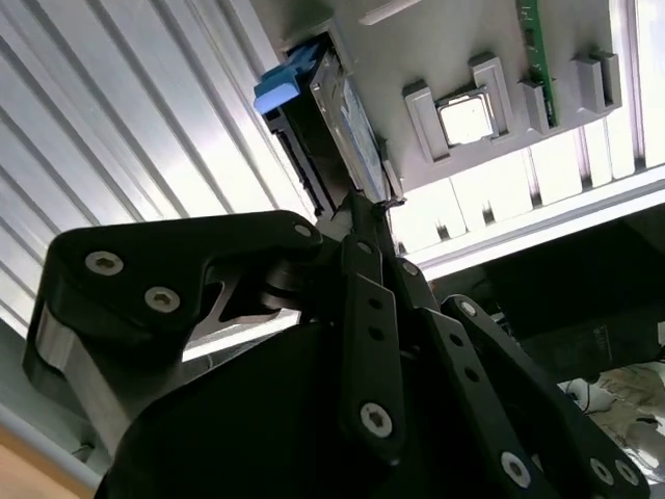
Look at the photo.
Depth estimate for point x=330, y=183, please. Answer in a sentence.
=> The camera sees point x=330, y=183 at a depth of 6.7 in.
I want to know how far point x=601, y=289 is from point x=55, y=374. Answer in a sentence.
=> Taking depth into account, point x=601, y=289 and point x=55, y=374 are 47.8 in apart.
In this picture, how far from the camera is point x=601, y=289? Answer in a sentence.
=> The range from the camera to point x=601, y=289 is 40.8 in.
